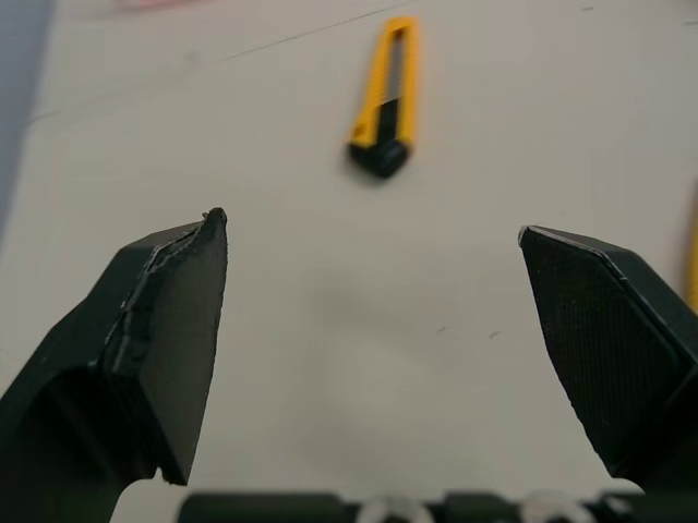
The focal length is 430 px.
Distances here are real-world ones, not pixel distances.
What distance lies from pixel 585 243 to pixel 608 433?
0.03 m

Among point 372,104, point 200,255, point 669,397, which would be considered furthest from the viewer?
point 372,104

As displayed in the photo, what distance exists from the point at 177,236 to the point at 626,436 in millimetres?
81

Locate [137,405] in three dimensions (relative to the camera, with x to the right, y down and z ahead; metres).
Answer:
(-0.028, 0.019, 0.057)

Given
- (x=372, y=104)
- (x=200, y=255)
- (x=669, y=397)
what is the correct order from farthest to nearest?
(x=372, y=104), (x=200, y=255), (x=669, y=397)

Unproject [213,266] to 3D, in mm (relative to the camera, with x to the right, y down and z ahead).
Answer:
(-27, 1, 87)

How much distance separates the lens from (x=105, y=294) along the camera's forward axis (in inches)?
2.43

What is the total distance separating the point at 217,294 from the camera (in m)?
0.09

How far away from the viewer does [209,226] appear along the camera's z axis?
8.9 centimetres

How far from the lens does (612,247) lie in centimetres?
7.3

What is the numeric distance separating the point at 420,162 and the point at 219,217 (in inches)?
6.70

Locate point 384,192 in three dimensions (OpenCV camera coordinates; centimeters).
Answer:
(2.0, -3.8, 23.5)

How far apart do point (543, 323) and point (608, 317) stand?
0.02m

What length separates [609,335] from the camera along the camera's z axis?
0.07 meters

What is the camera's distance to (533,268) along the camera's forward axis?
0.312ft

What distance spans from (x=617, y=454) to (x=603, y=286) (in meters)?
0.03

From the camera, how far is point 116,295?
0.201 feet

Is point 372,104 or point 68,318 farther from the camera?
point 372,104

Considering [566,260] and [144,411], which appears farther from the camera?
[566,260]

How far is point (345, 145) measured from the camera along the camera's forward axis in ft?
0.87

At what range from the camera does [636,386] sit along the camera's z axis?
0.06 metres

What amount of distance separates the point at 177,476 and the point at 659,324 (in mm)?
75

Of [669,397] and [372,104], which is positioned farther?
[372,104]
